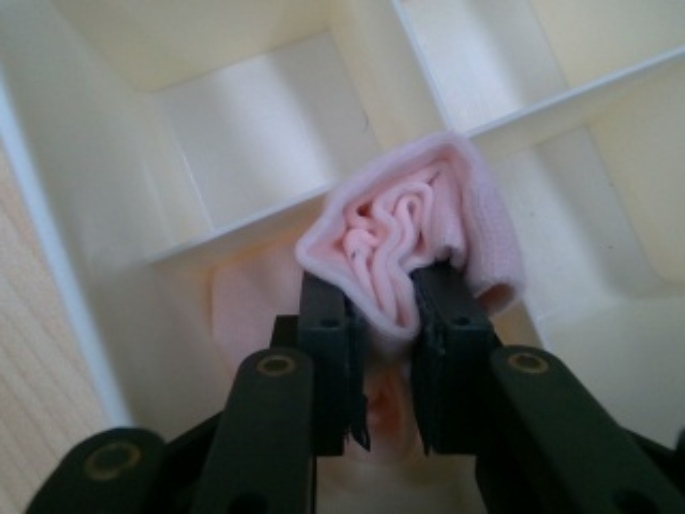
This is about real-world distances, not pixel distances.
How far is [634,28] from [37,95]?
132 mm

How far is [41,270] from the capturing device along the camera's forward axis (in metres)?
0.130

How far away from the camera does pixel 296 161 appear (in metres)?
0.138

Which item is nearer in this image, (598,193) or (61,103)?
(61,103)

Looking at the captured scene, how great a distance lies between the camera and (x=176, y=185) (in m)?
0.131

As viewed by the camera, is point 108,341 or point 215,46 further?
point 215,46

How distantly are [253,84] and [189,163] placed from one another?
3.1 cm

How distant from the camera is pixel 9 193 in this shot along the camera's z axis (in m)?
0.132

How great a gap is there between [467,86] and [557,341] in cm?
8.2

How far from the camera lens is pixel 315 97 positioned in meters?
0.140

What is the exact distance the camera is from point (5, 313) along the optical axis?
0.421ft

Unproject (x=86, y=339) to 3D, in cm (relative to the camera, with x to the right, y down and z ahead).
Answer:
(-3.1, 1.0, 5.6)

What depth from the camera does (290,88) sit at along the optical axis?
13.9 centimetres

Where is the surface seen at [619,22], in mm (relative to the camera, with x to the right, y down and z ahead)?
(71, -60, 120)

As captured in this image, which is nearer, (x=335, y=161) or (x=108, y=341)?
(x=108, y=341)

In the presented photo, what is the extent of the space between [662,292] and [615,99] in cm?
5.9

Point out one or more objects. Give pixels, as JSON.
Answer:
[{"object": "bunched pink cloth", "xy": [403, 230]}]

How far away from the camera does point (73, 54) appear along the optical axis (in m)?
0.092
